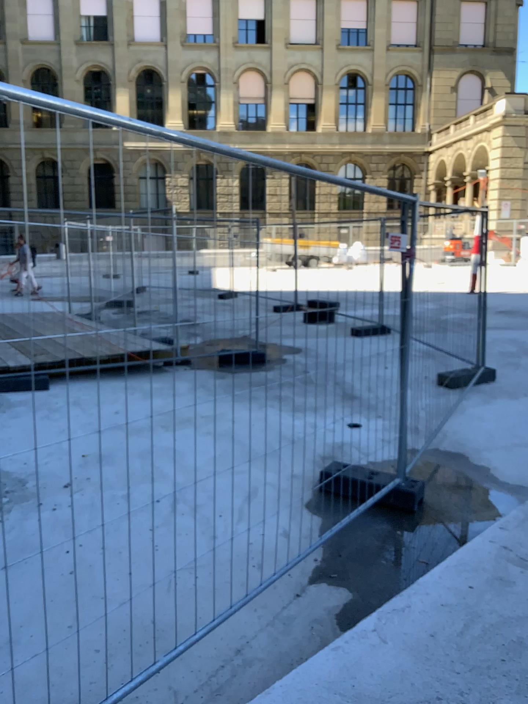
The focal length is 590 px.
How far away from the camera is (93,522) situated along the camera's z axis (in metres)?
3.62

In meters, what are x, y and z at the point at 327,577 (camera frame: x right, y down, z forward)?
(0.32, 1.17, 3.05)

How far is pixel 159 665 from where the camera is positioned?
236 centimetres

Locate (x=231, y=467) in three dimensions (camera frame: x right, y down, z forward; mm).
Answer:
(-259, 893, 4500)

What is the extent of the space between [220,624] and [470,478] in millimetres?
2402

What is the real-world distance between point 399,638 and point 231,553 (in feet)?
3.90

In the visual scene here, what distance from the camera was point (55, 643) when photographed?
2.51 metres

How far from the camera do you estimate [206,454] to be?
15.8ft

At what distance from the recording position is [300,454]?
4.80 meters

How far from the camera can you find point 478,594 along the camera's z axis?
2641mm

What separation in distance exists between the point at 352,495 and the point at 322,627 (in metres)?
1.36

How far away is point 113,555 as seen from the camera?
10.5 feet

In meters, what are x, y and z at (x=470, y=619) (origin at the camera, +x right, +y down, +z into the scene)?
(0.85, 1.11, 2.45)

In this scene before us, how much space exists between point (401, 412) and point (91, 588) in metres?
2.00

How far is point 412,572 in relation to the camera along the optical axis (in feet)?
10.2

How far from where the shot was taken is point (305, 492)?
4051 millimetres
